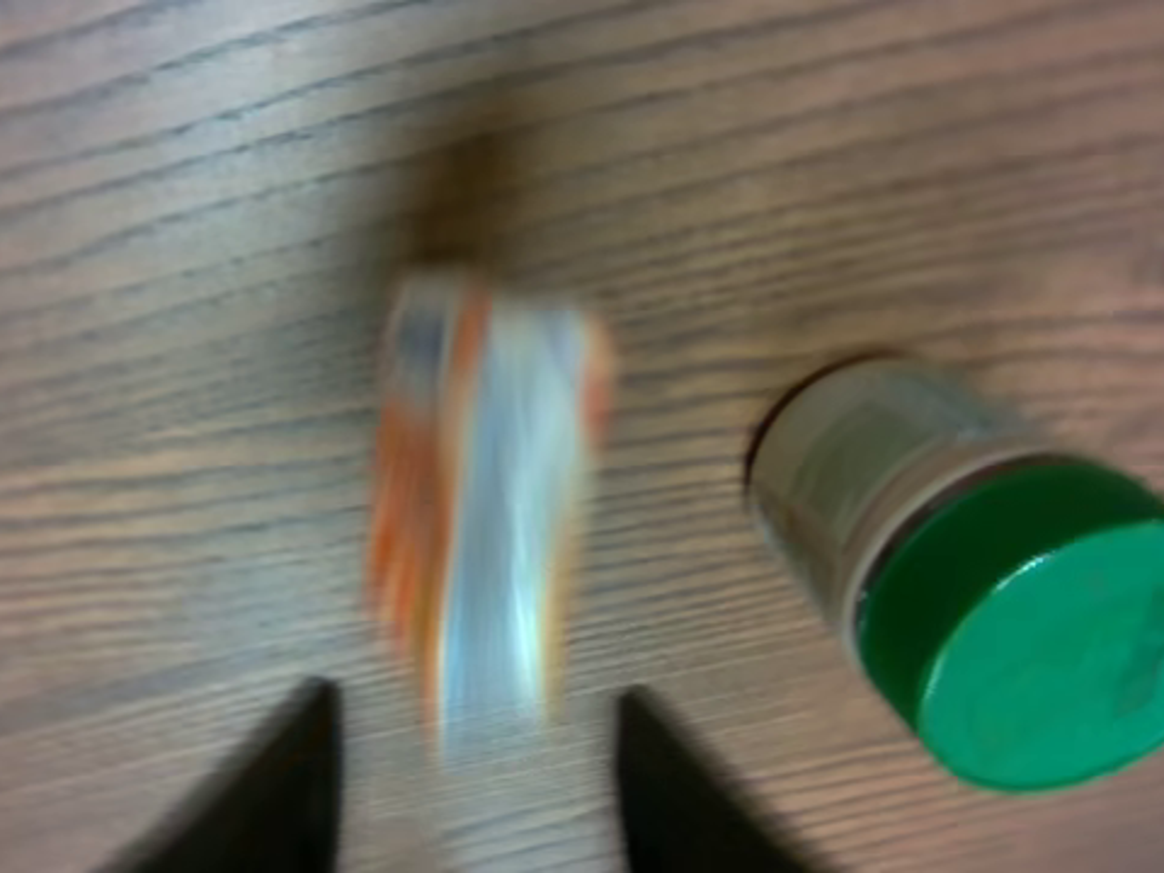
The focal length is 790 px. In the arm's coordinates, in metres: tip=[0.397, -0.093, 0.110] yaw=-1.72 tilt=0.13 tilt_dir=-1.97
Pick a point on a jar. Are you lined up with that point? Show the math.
Jar: pixel (1039, 605)
Spot straight below the gripper: (429, 370)
Gap right in the image ~ 0.107 m
Gap up in the image ~ -0.017 m
Image right, in the arm's axes = (cos(yaw), sin(yaw)) = (cos(-1.72), sin(-1.72)) = (-0.149, -0.989)
Image up, in the arm's axes = (-sin(yaw), cos(yaw)) = (0.989, -0.149)
Move = gap right * image right + gap up * image up = 0.107 * (-0.149, -0.989) + (-0.017) * (0.989, -0.149) = (-0.033, -0.103) m
Target = tip + move = (0.397, -0.093) + (-0.033, -0.103) = (0.364, -0.196) m
Length of the move = sqrt((-0.033)**2 + (-0.103)**2) = 0.108 m
Lined up (within 0.02 m)? 0.108 >= 0.02, so no
